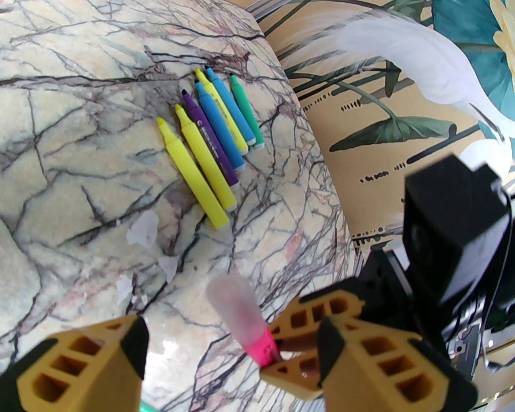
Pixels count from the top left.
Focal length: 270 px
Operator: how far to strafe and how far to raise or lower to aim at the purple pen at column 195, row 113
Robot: 2.5cm to the left and 3.7cm up
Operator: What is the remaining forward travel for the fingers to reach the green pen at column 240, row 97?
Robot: 32.1cm
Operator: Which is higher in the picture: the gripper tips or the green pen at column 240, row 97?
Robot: the green pen at column 240, row 97
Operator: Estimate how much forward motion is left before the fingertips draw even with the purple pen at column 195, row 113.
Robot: 22.3cm
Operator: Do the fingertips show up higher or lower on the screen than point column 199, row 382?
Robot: higher
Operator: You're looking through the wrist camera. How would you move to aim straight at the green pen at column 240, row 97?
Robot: 2.8cm to the right and 4.3cm up
